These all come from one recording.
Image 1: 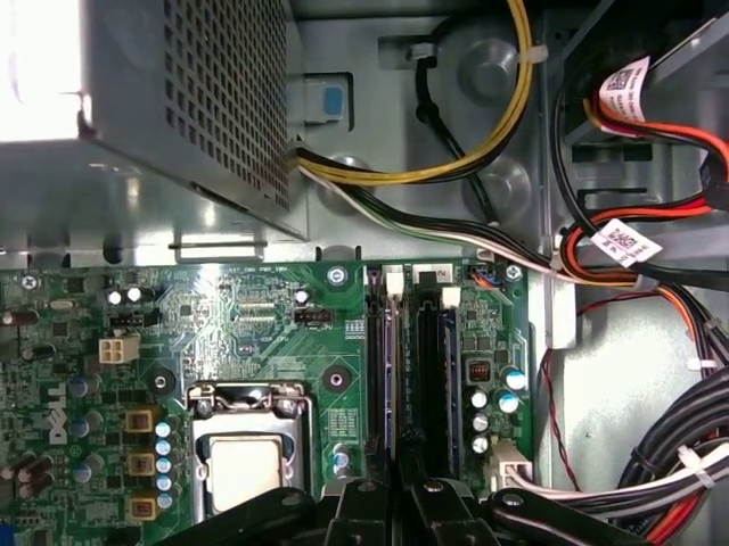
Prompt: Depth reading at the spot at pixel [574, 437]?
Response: 20.0 centimeters

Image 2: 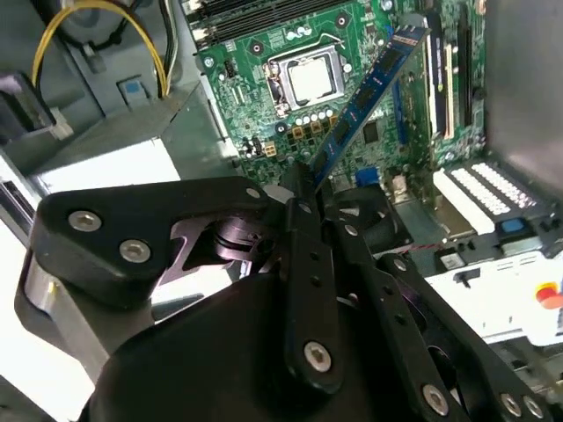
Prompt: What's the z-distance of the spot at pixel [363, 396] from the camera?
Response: 7.0 centimeters

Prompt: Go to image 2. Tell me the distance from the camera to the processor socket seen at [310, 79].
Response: 30.7 centimeters

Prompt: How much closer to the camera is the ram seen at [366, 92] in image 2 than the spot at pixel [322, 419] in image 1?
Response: 3.8 centimeters

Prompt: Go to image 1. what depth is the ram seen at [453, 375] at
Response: 16.2 centimeters

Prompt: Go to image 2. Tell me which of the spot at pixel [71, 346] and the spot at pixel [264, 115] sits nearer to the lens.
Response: The spot at pixel [71, 346]

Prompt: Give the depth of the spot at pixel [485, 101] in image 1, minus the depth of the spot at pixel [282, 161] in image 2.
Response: -15.7 centimeters

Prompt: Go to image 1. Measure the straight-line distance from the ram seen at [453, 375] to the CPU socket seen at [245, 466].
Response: 9.4 centimeters

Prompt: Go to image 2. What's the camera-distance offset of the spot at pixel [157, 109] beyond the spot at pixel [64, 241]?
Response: 19.8 centimeters

